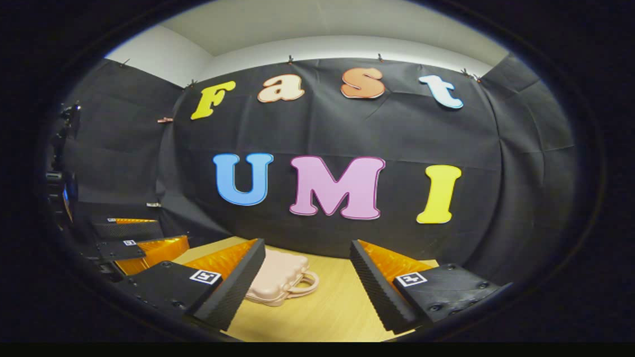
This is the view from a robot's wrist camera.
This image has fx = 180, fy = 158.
Q: Depth to the point at (365, 218), please. (Unit: centimetres) No need to be exact. Reply in plain English.
A: Close to 70 centimeters.
Q: Tell me the distance between the camera and the point at (193, 222). (Unit: centimetres) No need to be exact. Reply in plain English.
A: The camera is 73 centimeters from the point at (193, 222).
Q: closer one? the point at (332, 303) / the point at (302, 135)
Reply in plain English.
A: That's the point at (332, 303).
Q: What is the distance between the camera and the point at (393, 122), in centimetres? No need to be exact. Reply in plain English.
A: About 70 centimeters.
